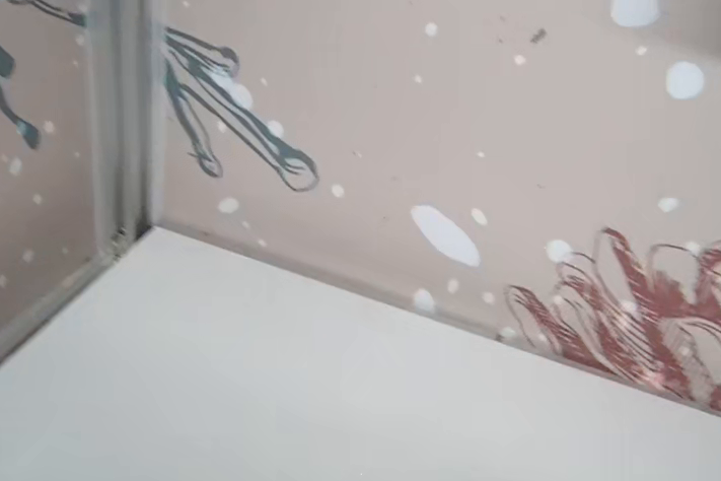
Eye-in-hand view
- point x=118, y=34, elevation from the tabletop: 13.3 cm
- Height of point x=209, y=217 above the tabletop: 0.0 cm
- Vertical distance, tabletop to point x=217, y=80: 11.0 cm
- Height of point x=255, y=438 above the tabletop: 0.0 cm
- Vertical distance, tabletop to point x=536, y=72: 17.7 cm
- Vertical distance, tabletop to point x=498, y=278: 2.7 cm
